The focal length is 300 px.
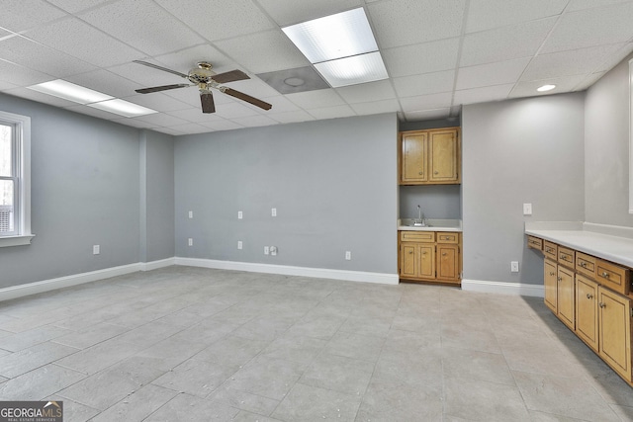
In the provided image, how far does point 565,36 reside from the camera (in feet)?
7.82

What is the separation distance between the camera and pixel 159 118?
4711 mm

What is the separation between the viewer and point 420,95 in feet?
12.3

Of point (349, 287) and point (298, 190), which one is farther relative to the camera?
point (298, 190)

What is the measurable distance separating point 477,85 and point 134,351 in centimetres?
433

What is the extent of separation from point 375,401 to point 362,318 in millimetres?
1328

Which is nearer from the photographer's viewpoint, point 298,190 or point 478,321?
point 478,321

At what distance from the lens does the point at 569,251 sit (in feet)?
8.74

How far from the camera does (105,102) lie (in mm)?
4016

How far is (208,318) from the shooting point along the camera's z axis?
311cm

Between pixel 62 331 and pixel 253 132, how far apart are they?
3856 millimetres

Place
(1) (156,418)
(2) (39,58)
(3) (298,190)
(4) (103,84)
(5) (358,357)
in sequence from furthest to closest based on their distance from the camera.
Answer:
(3) (298,190), (4) (103,84), (2) (39,58), (5) (358,357), (1) (156,418)

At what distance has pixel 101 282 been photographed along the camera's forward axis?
4.61 m

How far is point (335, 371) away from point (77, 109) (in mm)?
4988

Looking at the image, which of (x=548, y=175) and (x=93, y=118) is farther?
(x=93, y=118)

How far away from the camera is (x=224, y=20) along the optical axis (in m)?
2.22

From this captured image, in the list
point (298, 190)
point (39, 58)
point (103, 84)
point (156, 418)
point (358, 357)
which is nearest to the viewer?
point (156, 418)

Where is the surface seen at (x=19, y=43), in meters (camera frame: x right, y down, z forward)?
(-2.53, -1.42, 2.52)

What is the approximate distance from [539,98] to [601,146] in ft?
3.16

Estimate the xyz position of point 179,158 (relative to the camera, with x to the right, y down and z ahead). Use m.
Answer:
(-2.77, -1.06, 5.99)

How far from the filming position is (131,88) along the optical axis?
349cm

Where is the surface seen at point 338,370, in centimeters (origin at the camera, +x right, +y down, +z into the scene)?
(16, 114, 212)

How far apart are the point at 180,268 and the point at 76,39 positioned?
407cm
